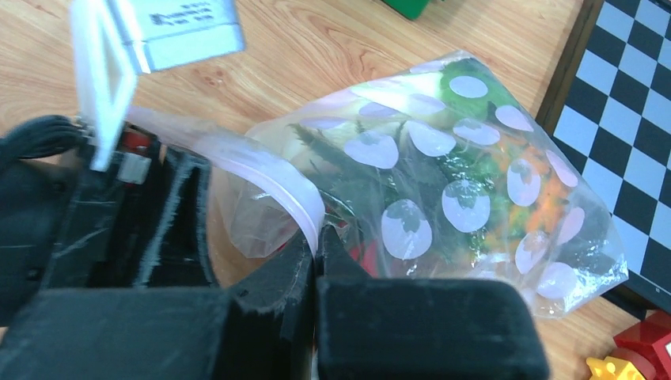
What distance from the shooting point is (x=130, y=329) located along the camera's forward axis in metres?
0.031

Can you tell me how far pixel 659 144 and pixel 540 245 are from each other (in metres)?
0.214

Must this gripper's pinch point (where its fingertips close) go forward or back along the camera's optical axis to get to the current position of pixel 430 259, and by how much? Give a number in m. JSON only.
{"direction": "forward", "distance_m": 0.026}

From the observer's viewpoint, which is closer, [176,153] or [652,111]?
[176,153]

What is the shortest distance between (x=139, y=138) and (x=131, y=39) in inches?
1.26

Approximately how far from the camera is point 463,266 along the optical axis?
0.182m

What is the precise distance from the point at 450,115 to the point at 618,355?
0.253m

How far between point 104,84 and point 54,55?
236 mm

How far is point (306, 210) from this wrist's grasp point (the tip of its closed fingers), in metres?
0.033

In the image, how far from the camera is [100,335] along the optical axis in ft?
0.102

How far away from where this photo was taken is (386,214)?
17.5 cm

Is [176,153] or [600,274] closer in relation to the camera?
[176,153]

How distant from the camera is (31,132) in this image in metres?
0.105

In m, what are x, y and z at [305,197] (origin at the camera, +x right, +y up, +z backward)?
(-0.009, -0.003, -0.119)

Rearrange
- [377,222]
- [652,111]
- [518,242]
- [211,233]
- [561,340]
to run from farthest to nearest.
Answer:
[652,111]
[561,340]
[211,233]
[518,242]
[377,222]

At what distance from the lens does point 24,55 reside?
0.265 meters

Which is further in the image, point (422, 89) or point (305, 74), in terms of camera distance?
point (305, 74)

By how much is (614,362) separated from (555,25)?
33.8 centimetres

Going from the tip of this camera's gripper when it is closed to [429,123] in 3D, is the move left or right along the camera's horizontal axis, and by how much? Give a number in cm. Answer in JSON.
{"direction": "right", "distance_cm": 6.4}

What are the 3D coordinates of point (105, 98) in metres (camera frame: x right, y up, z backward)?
(-0.071, 0.028, -0.105)

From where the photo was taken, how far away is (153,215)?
0.118 meters

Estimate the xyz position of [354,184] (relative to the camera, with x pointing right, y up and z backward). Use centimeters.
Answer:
(1.2, 0.2, -17.8)

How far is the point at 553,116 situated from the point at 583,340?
19.5 centimetres

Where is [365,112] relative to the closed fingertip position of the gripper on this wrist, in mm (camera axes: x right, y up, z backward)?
(26, 65, -61)

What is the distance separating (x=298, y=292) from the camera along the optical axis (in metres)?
0.077

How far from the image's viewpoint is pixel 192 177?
117 millimetres

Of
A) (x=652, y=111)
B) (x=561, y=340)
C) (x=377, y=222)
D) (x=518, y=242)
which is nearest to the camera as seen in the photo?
(x=377, y=222)
